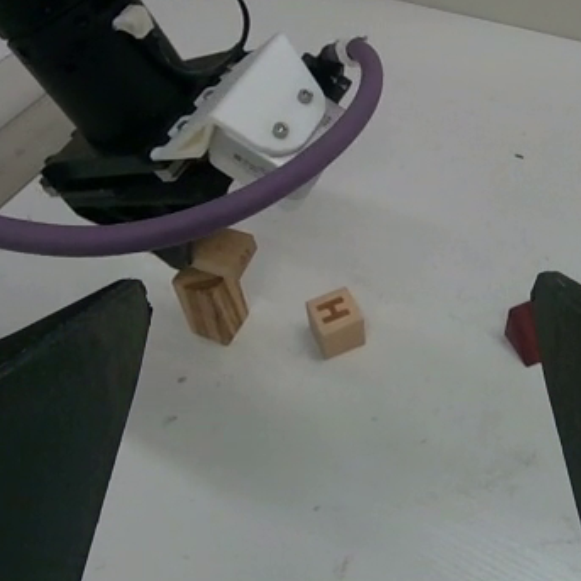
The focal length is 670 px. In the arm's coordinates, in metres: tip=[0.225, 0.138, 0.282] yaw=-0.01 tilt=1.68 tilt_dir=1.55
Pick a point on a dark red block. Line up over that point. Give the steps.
Dark red block: at (519, 326)
Going straight down, the gripper lands: below the picture
Offset right in the picture ≈ 0.092 m
Offset up in the picture ≈ 0.160 m
Picture right, in the arm's axes = (cos(yaw), sin(yaw)) = (cos(-0.01), sin(-0.01)) = (1.000, -0.010)
Picture up, in the arm's axes = (-sin(yaw), cos(yaw)) = (0.010, 1.000)
Move = offset right × picture right + offset up × picture up = 0.092 × (1.000, -0.010) + 0.160 × (0.010, 1.000) = (0.094, 0.159) m
New position = tip + move = (0.225, 0.138) + (0.094, 0.159) = (0.319, 0.297) m
Length of the move = √(0.094² + 0.159²) = 0.185 m
Lined up already (within 0.02 m)? 0.185 ≥ 0.02, so no
